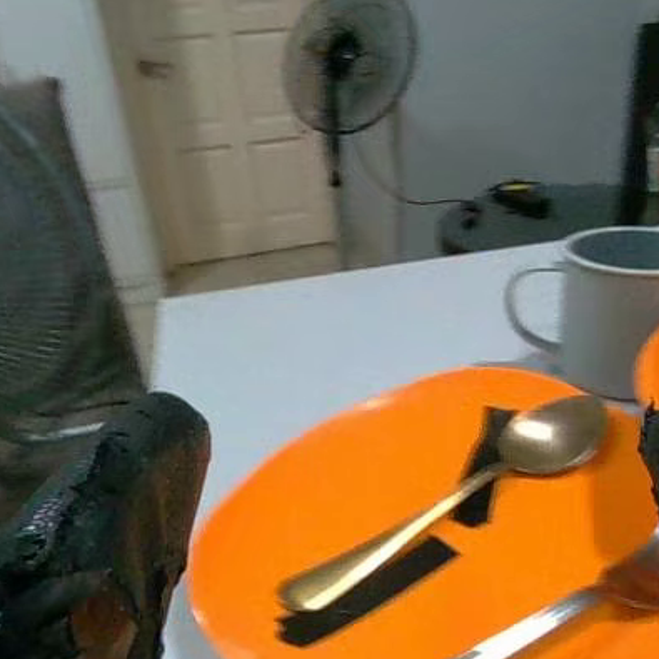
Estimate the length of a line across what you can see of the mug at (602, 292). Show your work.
True size: about 9.5 cm
Opposite edges: (557, 359), (645, 229)
Size in pixels = sqrt((645 - 557)^2 + (359 - 229)^2) = 157 px
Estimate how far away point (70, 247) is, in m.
0.704
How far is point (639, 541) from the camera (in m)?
0.281
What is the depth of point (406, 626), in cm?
25.4
